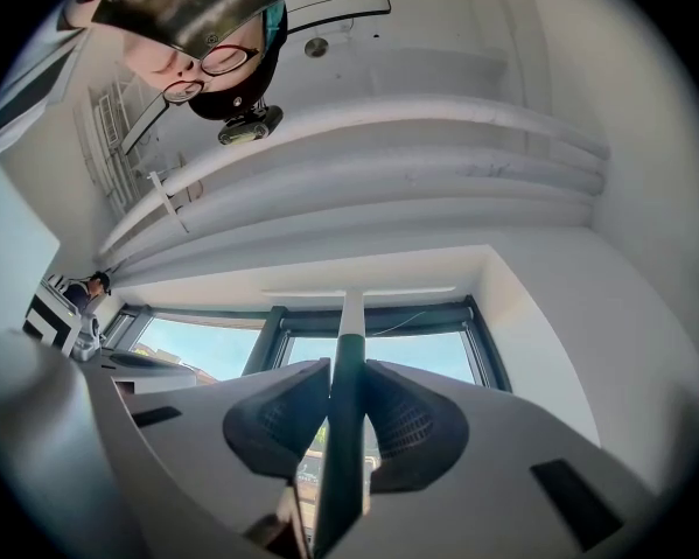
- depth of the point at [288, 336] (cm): 74.3
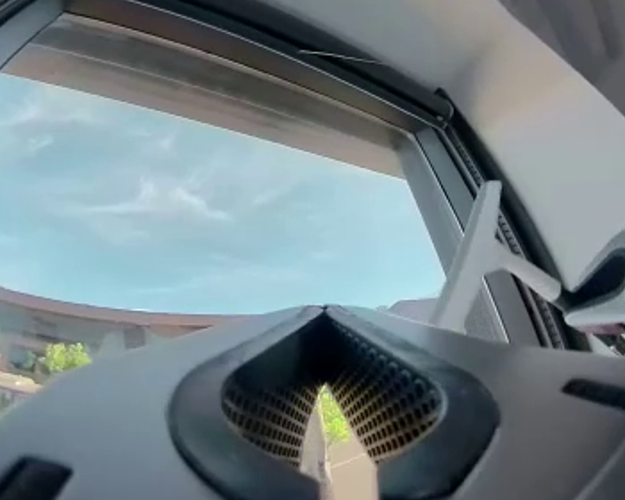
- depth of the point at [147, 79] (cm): 36.5
